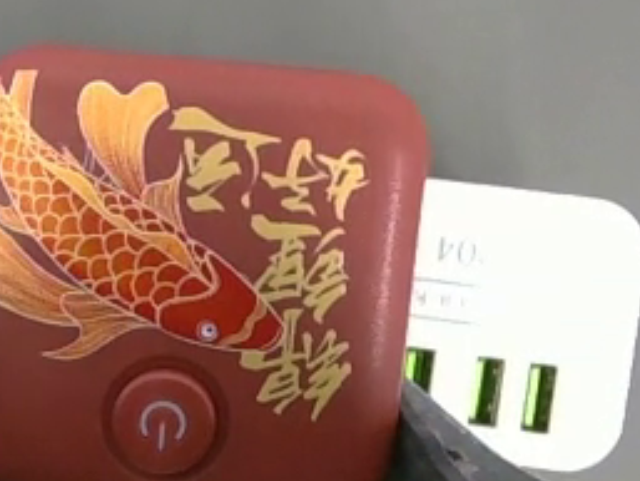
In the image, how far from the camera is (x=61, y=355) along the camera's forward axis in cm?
11.7

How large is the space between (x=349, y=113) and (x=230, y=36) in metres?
0.123

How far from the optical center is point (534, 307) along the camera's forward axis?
7.29 inches

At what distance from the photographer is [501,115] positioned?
0.835ft

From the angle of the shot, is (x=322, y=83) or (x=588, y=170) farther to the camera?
(x=588, y=170)

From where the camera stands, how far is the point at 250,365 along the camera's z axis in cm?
11.9

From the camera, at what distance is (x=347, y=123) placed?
0.120 m

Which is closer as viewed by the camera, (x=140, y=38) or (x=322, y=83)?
(x=322, y=83)

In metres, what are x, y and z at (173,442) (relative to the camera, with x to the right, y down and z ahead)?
(-0.018, 0.025, 0.118)

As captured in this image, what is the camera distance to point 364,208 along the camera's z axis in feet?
0.396

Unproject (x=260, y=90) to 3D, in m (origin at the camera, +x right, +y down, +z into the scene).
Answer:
(-0.008, -0.018, 0.120)

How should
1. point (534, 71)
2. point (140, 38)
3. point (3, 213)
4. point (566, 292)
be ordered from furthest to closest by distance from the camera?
1. point (534, 71)
2. point (140, 38)
3. point (566, 292)
4. point (3, 213)

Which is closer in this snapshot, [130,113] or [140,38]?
[130,113]

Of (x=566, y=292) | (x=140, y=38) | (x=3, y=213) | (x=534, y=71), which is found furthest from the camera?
(x=534, y=71)

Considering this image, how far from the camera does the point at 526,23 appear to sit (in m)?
0.259

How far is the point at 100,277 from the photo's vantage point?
11.8 cm

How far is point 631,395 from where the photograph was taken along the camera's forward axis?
0.259 metres

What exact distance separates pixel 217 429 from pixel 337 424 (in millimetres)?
15

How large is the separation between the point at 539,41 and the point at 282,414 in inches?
6.62

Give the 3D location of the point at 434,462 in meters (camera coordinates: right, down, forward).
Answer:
(0.013, 0.025, 0.111)

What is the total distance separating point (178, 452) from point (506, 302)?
86 millimetres

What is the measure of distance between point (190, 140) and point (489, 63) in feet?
0.497
